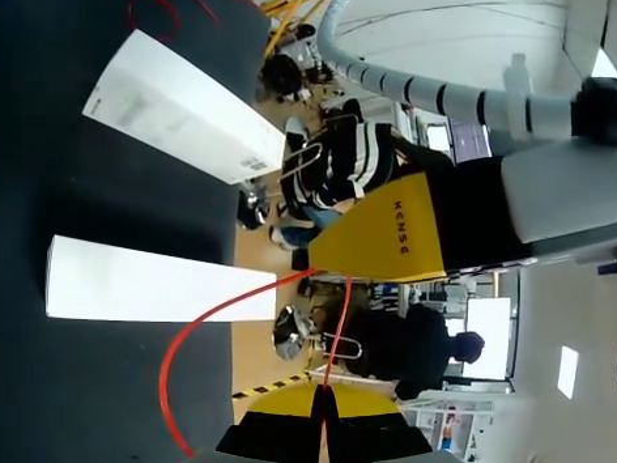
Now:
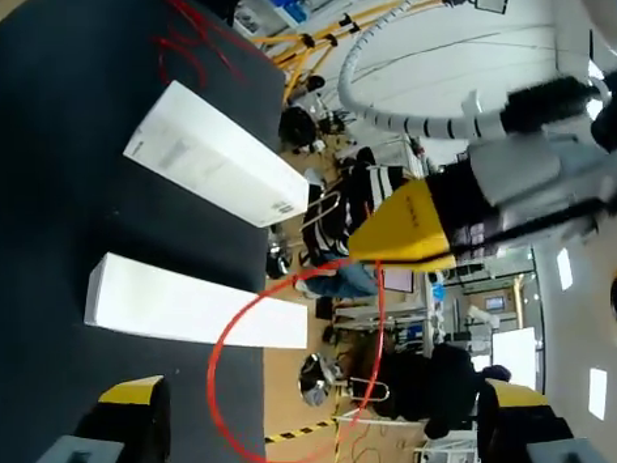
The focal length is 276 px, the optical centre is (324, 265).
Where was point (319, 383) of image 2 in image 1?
[293, 337]
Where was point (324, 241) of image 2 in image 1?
[302, 193]
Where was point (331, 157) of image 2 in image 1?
[316, 106]
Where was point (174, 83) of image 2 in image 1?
[137, 33]
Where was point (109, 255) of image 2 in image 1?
[57, 238]
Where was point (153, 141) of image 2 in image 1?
[111, 98]
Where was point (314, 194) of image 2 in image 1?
[295, 145]
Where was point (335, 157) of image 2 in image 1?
[320, 107]
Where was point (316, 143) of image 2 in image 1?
[302, 92]
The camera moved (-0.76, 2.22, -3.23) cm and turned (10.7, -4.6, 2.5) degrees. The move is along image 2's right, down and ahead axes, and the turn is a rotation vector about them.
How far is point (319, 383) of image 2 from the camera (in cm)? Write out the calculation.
In image 1: (293, 337)
Lens distortion: too large to triangulate
Estimated depth ≈ 171.7 cm
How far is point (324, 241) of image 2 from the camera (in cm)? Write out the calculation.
In image 1: (302, 193)
Lens distortion: small
Corrected for the turn = (302, 193) rotated by (-10.7, 4.6, -2.5) degrees = (323, 247)
Disparity in y = 247 − 241 = 6 px, too small to triangulate
Estimated depth ≈ 122.2 cm
